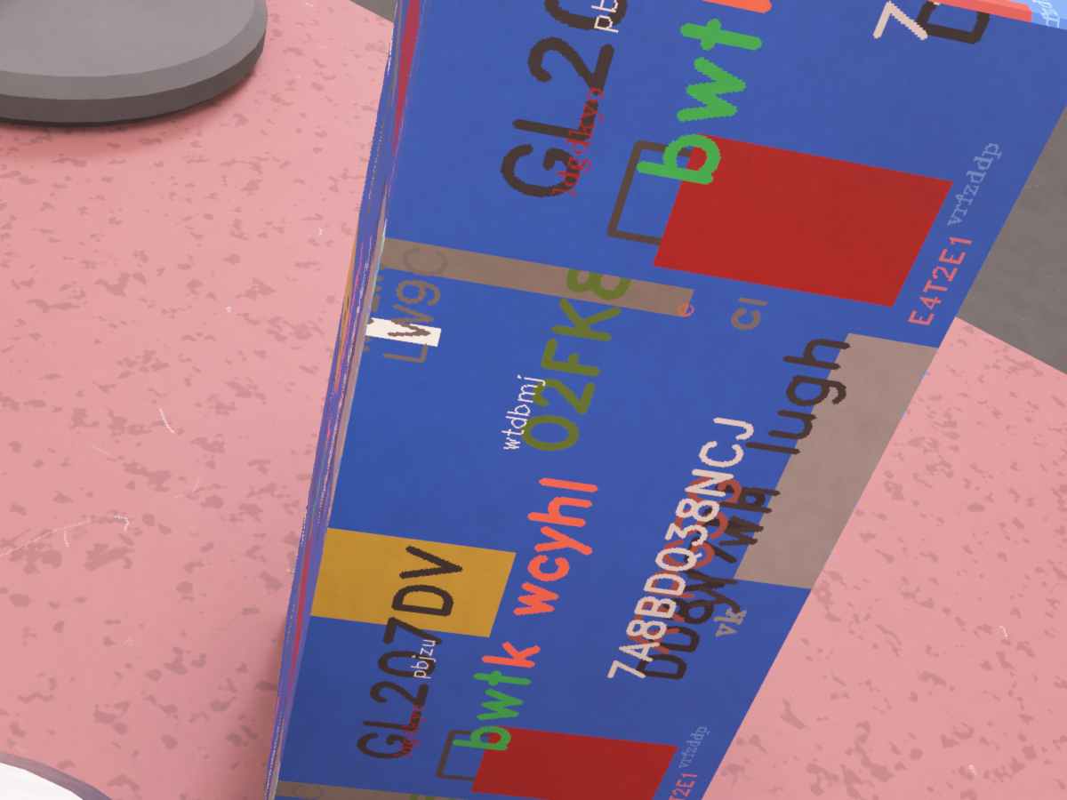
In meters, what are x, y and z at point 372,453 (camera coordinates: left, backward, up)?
(0.021, -0.186, -0.007)

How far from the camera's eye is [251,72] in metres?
0.500

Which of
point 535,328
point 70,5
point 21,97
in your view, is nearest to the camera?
point 535,328

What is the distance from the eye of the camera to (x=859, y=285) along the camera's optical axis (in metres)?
0.172

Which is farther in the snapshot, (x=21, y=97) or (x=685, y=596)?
(x=21, y=97)

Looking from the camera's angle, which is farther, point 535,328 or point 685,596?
point 685,596

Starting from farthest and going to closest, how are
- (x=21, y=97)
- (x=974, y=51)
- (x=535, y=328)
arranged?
(x=21, y=97)
(x=535, y=328)
(x=974, y=51)

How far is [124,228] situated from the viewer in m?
0.417

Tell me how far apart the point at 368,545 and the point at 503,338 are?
0.040 metres

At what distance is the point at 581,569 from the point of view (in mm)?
202

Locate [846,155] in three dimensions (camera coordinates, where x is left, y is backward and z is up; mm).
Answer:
(-35, -160, 27)

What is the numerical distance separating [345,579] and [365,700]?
0.028 meters

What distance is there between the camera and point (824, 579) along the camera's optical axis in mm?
373

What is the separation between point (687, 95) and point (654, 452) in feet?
0.171

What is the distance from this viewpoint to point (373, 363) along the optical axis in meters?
0.177

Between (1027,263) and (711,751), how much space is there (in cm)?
233.1

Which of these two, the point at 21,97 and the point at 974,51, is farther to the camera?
the point at 21,97

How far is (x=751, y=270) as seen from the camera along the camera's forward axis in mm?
170

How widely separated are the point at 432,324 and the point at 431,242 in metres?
0.012

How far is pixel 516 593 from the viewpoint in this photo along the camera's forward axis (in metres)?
0.205

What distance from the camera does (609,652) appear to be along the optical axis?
0.703ft

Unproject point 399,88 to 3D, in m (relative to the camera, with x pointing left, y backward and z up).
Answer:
(0.017, -0.182, 0.039)

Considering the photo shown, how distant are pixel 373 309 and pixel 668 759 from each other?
10.1 centimetres
